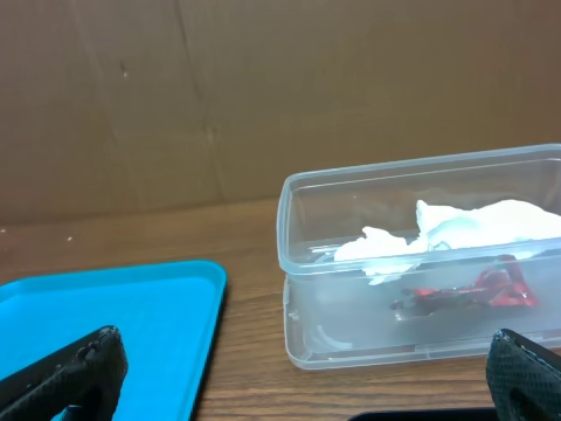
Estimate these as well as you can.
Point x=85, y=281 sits 47.5 centimetres from the camera.
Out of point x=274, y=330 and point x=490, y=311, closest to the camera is point x=490, y=311.
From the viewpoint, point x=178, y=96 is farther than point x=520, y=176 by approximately 16.3 centimetres.
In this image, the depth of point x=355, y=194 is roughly 43.1 centimetres.
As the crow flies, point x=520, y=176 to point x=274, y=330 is 32.4 centimetres.
